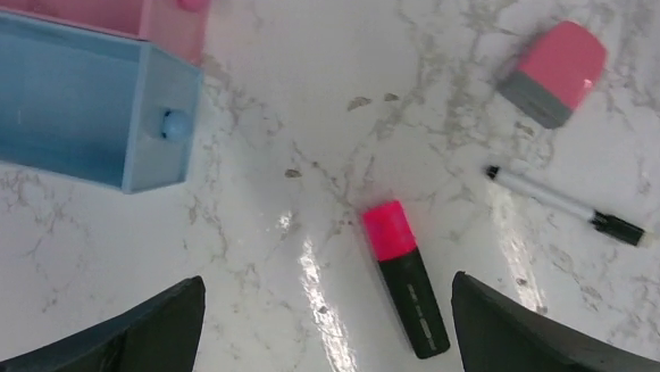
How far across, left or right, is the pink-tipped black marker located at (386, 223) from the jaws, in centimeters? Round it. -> 4 cm right
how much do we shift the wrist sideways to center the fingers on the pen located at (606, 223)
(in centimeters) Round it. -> 18 cm right
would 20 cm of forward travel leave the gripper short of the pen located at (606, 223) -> No
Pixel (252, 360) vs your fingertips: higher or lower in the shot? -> Lower
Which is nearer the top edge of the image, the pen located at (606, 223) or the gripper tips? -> The pen located at (606, 223)
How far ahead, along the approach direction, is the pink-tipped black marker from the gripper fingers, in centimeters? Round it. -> 10 cm
